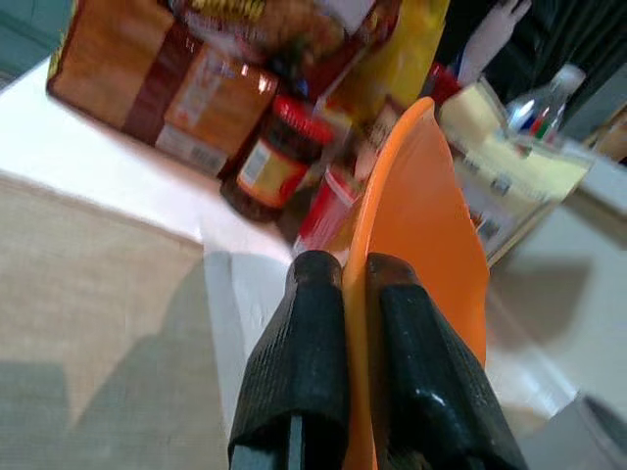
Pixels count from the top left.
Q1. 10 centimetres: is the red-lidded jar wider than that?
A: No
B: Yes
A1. A

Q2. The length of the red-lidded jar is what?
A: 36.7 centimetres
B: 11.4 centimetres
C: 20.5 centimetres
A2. B

